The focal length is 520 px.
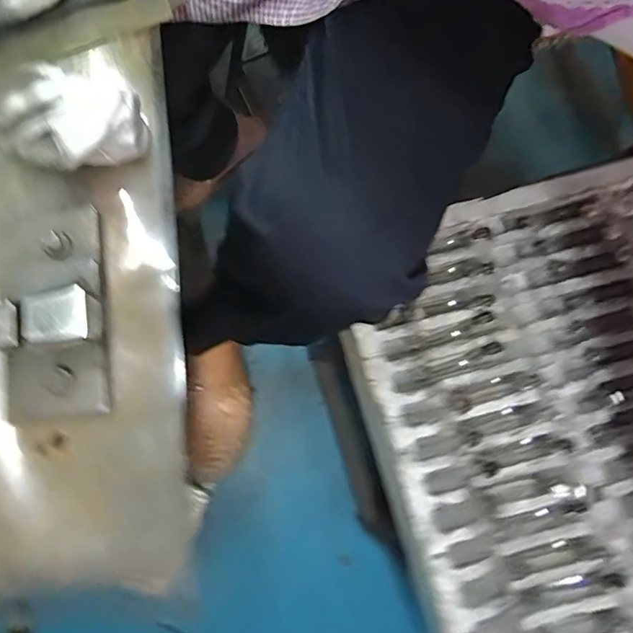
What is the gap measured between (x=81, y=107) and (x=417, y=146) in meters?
0.22

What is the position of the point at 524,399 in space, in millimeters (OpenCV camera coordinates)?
(216, 83, 634)

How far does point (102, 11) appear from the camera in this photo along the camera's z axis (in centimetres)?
34.7

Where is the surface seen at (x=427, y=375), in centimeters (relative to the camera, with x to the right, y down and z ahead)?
(12.1, 6.2, 65.3)

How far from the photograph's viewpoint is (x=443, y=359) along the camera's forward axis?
25.31 inches

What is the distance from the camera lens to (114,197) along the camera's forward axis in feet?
1.09

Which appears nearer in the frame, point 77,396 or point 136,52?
point 77,396

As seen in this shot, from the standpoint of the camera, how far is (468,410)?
624 millimetres

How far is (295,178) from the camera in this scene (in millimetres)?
319

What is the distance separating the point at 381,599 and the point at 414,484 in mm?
660

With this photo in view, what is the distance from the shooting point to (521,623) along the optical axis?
0.61 m

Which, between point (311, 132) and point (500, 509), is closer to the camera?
point (311, 132)

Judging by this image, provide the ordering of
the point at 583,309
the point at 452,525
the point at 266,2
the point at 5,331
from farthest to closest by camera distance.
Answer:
the point at 583,309
the point at 452,525
the point at 266,2
the point at 5,331

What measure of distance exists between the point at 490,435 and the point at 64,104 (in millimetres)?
552

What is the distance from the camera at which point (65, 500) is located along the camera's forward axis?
31.3 cm

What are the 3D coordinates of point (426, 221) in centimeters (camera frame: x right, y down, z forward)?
(6.4, -6.1, 33.0)

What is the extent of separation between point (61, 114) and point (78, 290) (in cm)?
10.9

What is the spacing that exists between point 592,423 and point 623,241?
0.21 m

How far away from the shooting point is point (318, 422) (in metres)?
1.19

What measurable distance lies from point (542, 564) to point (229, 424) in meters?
0.36

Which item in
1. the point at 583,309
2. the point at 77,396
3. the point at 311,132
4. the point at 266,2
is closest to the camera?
the point at 77,396

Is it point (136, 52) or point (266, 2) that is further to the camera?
point (266, 2)

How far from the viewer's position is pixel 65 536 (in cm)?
31.3
